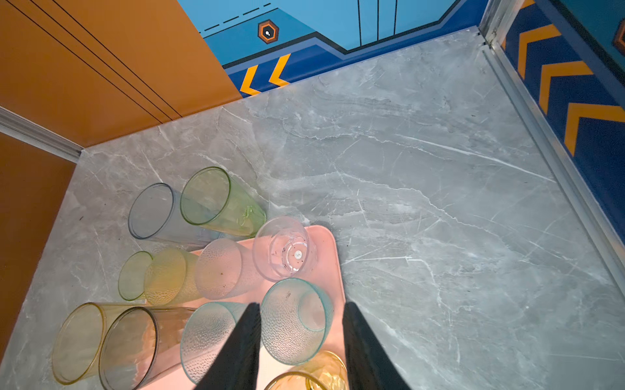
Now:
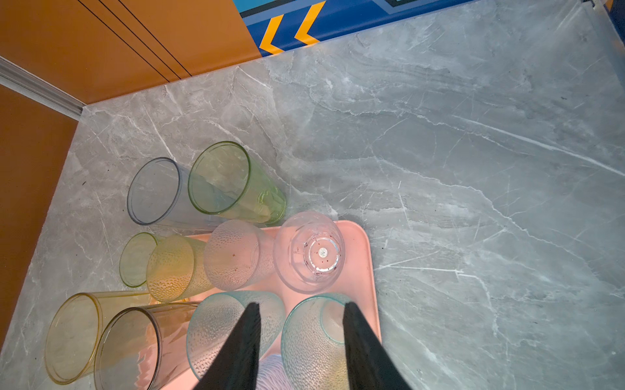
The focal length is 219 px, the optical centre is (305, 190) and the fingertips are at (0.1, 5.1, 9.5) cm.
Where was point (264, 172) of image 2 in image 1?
[246, 192]
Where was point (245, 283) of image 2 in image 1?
[232, 294]
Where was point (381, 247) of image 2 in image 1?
[346, 245]
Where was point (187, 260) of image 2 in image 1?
[180, 272]
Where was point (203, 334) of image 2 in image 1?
[195, 343]
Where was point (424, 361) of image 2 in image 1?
[386, 337]
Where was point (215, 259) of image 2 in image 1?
[205, 276]
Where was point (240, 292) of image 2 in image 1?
[228, 302]
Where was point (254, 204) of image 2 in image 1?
[237, 217]
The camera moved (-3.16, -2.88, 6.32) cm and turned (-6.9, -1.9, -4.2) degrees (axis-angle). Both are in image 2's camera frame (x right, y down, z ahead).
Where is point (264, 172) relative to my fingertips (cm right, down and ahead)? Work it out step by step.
Match in image 1: (246, 192)
Lens distortion: small, but non-square pixels can throw off triangulation
Depth by eye: about 28.0 cm
Right of the camera: about -5.3 cm
Down from the camera: about -2.1 cm
From the fingertips = (right, down, depth) - fingertips = (-5.3, -2.1, 28.0) - (0.1, 5.1, 9.5) = (-5.4, -7.2, 18.5) cm
Between the fingers? no
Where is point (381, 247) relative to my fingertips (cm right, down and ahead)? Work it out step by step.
Match in image 1: (346, 245)
Lens distortion: small
With the camera's turn undone = (346, 245) rotated by (6.9, 1.9, 4.2) degrees = (349, 221)
Parallax in x = 349 - 381 = -32 px
Pixels from centre = 349 - 305 = 44 px
Depth = (focal length * move right - pixels from centre * move ahead) / parallax = (219 * (-3.16) - 44 * 6.32) / (-32) = (-692.04 - 278.08) / (-32) = -970.12 / (-32) = 30.3 cm
Right of the camera: about 10.5 cm
Down from the camera: about 7.3 cm
From the fingertips = (right, down, depth) - fingertips = (10.5, 7.3, 30.3) - (0.1, 5.1, 9.5) = (10.4, 2.2, 20.8) cm
Between the fingers? no
